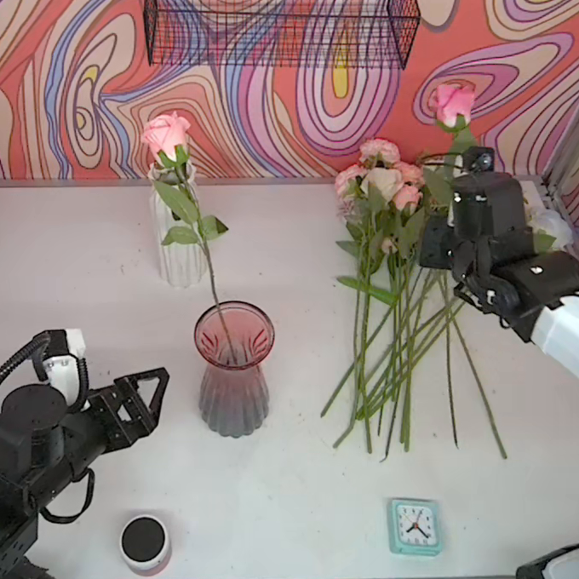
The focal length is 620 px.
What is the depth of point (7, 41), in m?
1.046
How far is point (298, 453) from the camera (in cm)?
89.5
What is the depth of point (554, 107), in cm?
117.4
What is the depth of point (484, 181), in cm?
62.8
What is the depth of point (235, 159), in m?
1.256
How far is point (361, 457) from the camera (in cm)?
89.1
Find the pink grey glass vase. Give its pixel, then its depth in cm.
(233, 339), 82.0 cm
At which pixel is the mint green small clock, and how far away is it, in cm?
(415, 523), 80.9 cm
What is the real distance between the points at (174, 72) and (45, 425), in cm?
72.7
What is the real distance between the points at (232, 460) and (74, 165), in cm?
66.8
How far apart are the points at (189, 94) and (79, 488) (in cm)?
72.2
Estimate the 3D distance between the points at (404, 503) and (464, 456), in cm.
13.7
